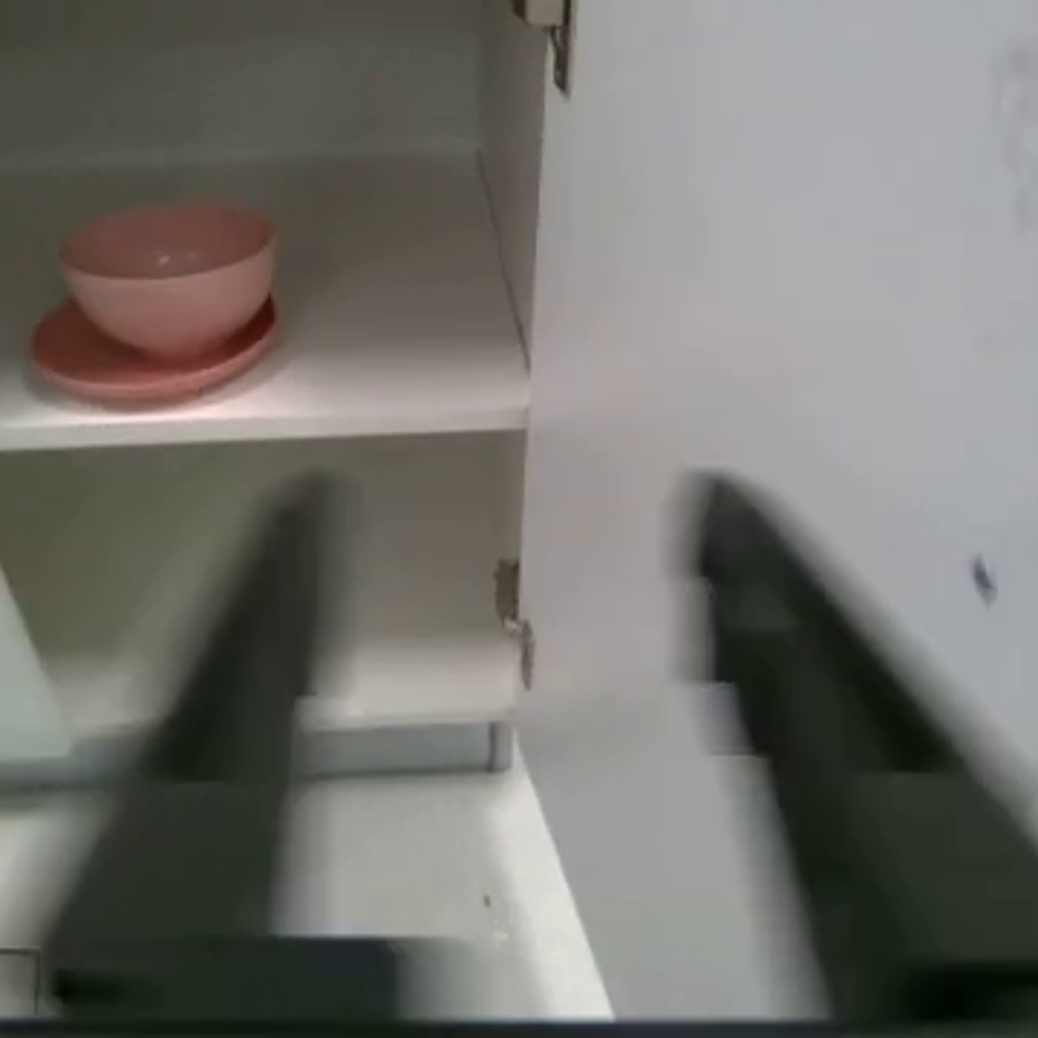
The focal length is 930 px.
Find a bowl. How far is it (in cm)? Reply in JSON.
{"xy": [183, 243], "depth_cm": 66.9}
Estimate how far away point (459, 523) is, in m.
0.881
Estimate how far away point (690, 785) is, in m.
0.429
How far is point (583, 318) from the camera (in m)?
0.474
